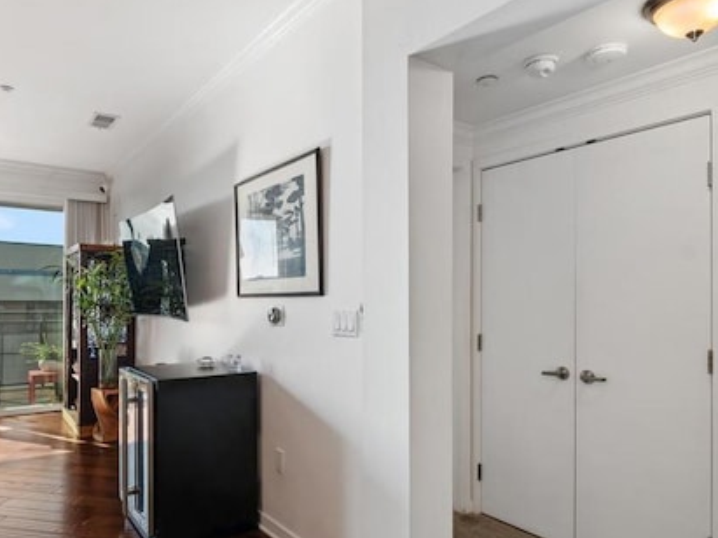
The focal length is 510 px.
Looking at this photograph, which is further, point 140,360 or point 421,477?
point 140,360

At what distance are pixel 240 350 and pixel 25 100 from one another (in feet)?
7.84

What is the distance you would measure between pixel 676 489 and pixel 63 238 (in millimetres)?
5646

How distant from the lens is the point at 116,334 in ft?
14.2

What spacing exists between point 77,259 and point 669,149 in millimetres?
4633

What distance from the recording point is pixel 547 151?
2.92 metres

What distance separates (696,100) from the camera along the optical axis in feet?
7.92

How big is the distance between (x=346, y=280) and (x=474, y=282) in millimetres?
1269

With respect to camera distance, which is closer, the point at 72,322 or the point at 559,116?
the point at 559,116

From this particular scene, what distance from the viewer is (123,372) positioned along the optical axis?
109 inches

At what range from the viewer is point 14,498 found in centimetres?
287

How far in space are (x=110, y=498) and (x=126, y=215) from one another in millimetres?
2955

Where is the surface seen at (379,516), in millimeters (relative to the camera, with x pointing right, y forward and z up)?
(70, 1846, -911)

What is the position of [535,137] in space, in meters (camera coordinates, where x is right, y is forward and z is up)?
(0.94, 2.96, 0.71)

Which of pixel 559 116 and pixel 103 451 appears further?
pixel 103 451

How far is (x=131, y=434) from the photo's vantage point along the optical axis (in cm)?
261

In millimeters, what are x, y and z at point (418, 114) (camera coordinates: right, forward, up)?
(194, 1838, 532)

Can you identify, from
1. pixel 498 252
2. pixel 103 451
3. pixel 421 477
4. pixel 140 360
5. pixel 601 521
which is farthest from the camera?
pixel 140 360

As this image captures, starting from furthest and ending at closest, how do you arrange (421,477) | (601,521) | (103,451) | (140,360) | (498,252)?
1. (140,360)
2. (103,451)
3. (498,252)
4. (601,521)
5. (421,477)

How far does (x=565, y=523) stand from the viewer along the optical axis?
8.98 feet

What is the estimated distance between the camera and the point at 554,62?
236 cm

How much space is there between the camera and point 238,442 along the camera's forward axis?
2583 mm

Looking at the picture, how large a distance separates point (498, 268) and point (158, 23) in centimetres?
229
